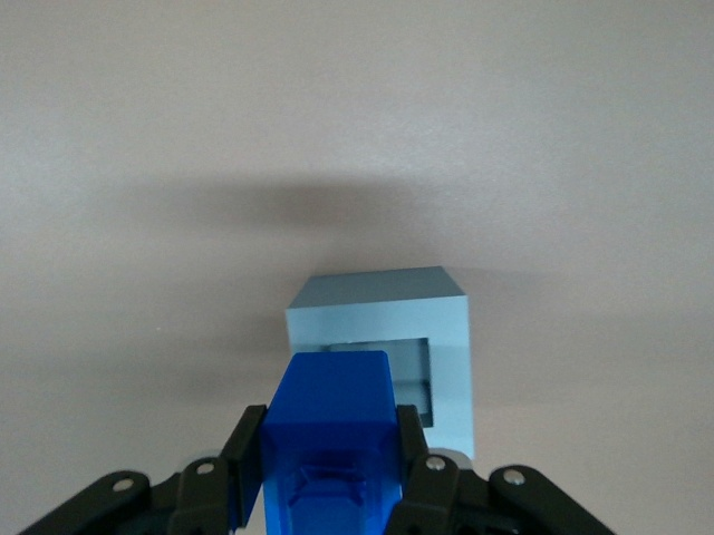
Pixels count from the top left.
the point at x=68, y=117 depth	278 mm
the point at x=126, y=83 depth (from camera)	273 mm
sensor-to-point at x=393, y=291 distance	234 mm
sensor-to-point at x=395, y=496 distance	139 mm
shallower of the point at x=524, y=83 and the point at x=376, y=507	The point at x=376, y=507
